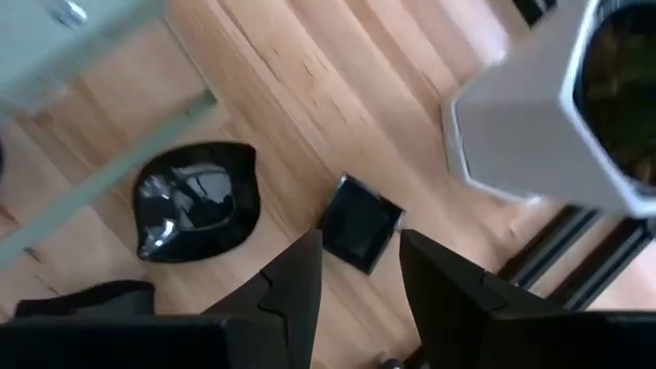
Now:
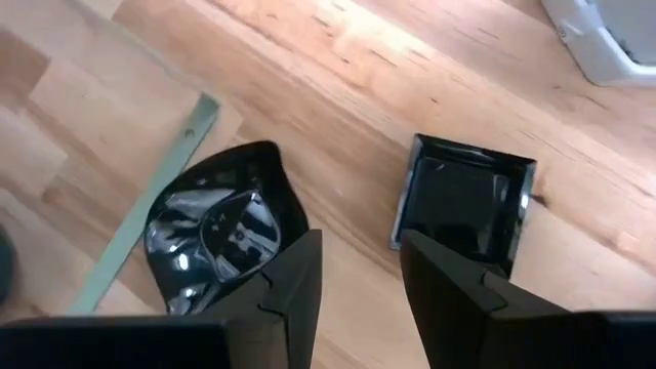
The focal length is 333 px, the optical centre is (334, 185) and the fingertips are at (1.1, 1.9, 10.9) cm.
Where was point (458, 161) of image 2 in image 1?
[363, 197]
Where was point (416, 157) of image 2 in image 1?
[340, 186]
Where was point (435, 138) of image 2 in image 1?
[354, 178]
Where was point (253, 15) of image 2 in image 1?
[261, 46]
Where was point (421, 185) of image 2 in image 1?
[338, 204]
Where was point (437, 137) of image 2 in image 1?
[355, 178]
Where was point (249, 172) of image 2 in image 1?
[231, 163]
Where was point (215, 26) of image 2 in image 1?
[229, 37]
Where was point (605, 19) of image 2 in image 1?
[464, 147]
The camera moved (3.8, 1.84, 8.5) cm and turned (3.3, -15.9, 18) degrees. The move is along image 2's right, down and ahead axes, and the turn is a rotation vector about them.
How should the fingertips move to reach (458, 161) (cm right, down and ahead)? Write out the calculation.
In image 1: (363, 197)
Lens distortion: small
With the camera's turn undone = (363, 197) rotated by (-3.3, 15.9, -18) degrees = (465, 192)
Shift in y = 192 - 161 = 31 px
Pixels from centre = 192 - 185 = 7 px
Depth = (focal length * move down - pixels from centre * move ahead) / shift = (333 * 1.84 - 7 * 8.5) / 31 = (612.72 - 59.5) / 31 = 553.22 / 31 = 17.8 cm
Right of the camera = (x - centre x) * depth / focal length = (458 - 334) * 17.8 / 333 = 6.6 cm
Down from the camera = (y - centre y) * depth / focal length = (161 - 185) * 17.8 / 333 = -1.3 cm
Offset = (right, down, depth) - fingertips = (6.6, -1.3, 17.8) - (1.1, 1.9, 10.9) = (5.5, -3.2, 6.9) cm
Between the fingers? no
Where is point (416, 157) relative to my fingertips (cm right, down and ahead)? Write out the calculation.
In image 1: (340, 186)
Lens distortion: small
With the camera's turn undone = (340, 186) rotated by (-3.3, 15.9, -18) degrees = (437, 189)
Shift in y = 189 - 157 = 32 px
Pixels from centre = 189 - 185 = 4 px
Depth = (focal length * move down - pixels from centre * move ahead) / shift = (333 * 1.84 - 4 * 8.5) / 32 = (612.72 - 34) / 32 = 578.72 / 32 = 18.1 cm
Right of the camera = (x - centre x) * depth / focal length = (416 - 334) * 18.1 / 333 = 4.5 cm
Down from the camera = (y - centre y) * depth / focal length = (157 - 185) * 18.1 / 333 = -1.5 cm
Offset = (right, down, depth) - fingertips = (4.5, -1.5, 18.1) - (1.1, 1.9, 10.9) = (3.4, -3.4, 7.2) cm
Between the fingers? no
